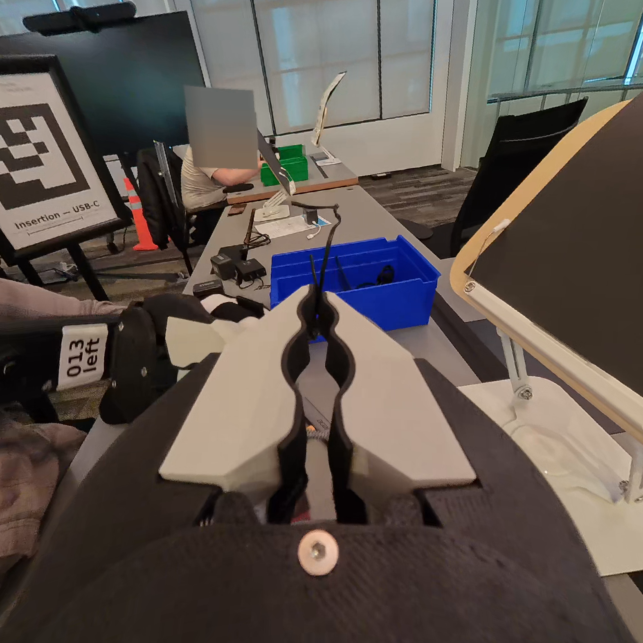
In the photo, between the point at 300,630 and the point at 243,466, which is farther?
the point at 243,466

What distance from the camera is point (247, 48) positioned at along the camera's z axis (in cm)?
419.2

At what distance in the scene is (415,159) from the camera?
5065 mm

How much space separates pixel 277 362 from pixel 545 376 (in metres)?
0.50

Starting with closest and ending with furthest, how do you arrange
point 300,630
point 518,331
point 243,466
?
point 300,630
point 243,466
point 518,331

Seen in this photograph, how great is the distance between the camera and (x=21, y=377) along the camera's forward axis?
0.565 ft

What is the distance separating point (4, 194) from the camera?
59.5 centimetres

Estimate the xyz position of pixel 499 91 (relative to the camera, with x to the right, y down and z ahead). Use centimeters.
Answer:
(241.6, -312.5, 458.3)

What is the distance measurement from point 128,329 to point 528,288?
33.4cm

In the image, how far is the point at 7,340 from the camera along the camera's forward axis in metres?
0.16

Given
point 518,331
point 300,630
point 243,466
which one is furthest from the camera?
point 518,331

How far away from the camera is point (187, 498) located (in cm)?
5.9

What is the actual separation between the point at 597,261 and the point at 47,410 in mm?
903

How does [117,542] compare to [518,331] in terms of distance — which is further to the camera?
[518,331]

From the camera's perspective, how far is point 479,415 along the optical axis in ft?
0.25

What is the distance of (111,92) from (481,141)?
14.903 feet

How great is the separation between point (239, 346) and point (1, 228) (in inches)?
30.60

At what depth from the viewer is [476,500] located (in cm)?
6.0

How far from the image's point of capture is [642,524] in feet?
0.98

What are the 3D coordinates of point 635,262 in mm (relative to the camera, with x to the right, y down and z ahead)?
(237, -44, 253)

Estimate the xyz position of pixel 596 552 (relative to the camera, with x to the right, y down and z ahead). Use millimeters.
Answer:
(239, 202, 285)

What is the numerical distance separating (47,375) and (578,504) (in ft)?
1.47
